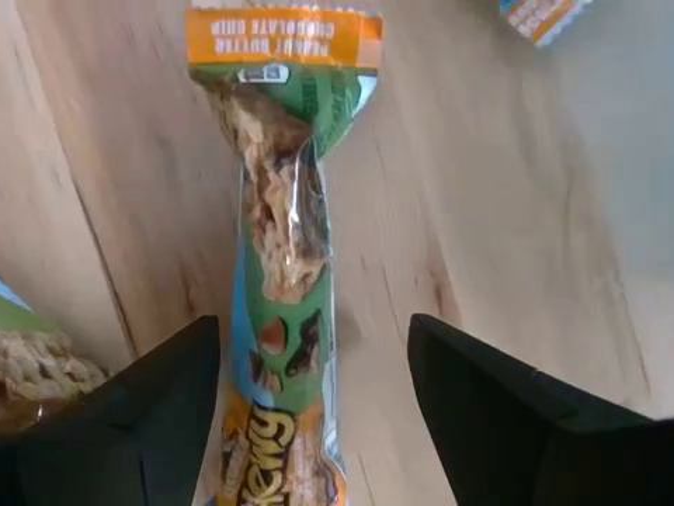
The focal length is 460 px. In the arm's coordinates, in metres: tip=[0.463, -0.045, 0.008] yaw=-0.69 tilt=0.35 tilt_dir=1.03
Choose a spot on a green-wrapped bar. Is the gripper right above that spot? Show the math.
Green-wrapped bar: pixel (285, 267)
Going straight down, the gripper lands at: (316, 330)
Gap right in the image ≈ -0.006 m
Gap up in the image ≈ 0.016 m
Image right, in the arm's axes = (cos(yaw), sin(yaw)) = (cos(-0.69), sin(-0.69)) = (0.771, -0.637)
Image up, in the arm's axes = (-sin(yaw), cos(yaw)) = (0.637, 0.771)
Move = gap right · image right + gap up · image up = -0.006 · (0.771, -0.637) + 0.016 · (0.637, 0.771) = (0.006, 0.016) m
Target = tip + move = (0.463, -0.045) + (0.006, 0.016) = (0.469, -0.029) m
Distance to move = √(0.006² + 0.016²) = 0.017 m
Lined up (within 0.02 m)? 0.017 < 0.02, so yes
